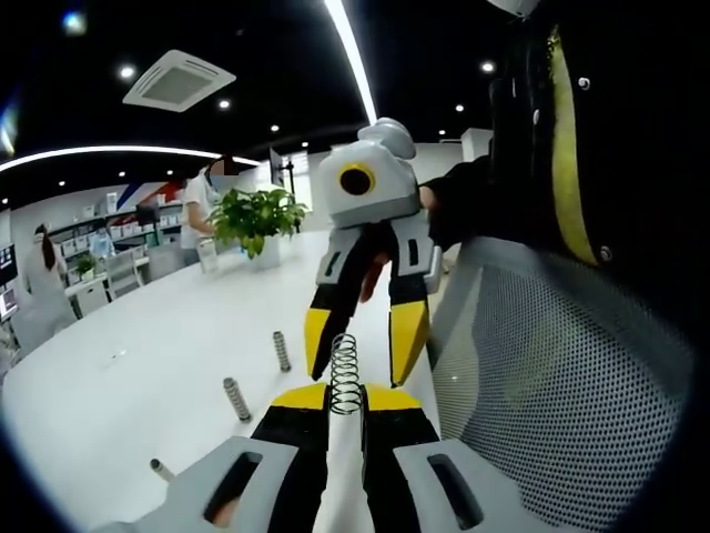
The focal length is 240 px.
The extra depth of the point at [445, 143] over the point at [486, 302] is 4.24 metres.
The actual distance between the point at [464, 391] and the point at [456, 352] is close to 0.06 metres.
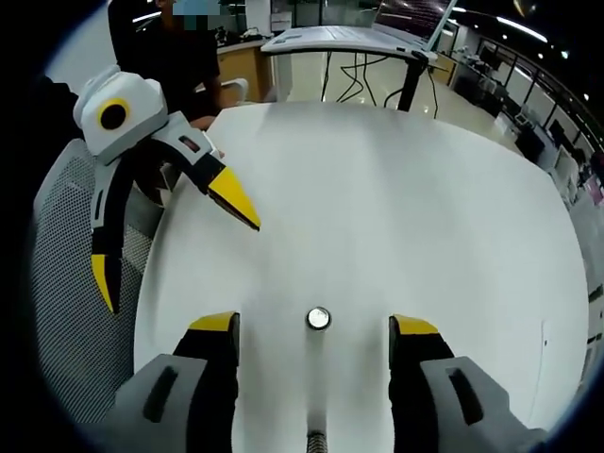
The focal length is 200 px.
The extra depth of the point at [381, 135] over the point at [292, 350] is 0.14 metres.
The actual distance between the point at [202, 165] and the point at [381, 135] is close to 0.27 metres.
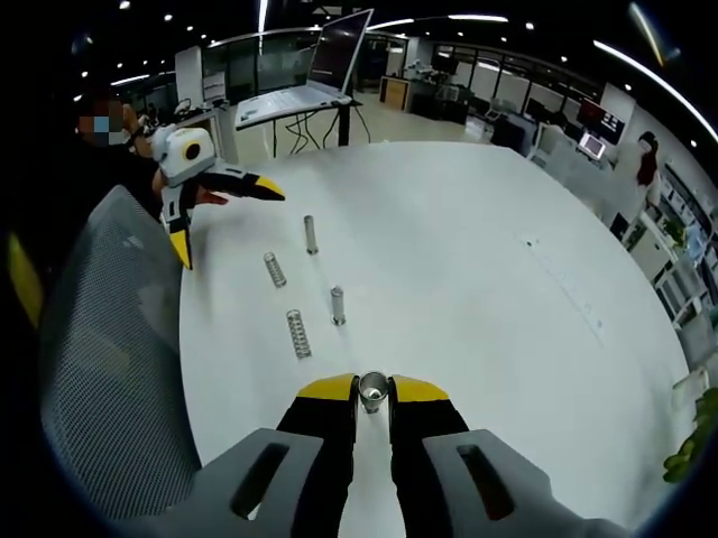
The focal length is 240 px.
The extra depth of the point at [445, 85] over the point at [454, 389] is 3.31 metres.
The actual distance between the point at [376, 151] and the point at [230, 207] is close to 0.40 metres.
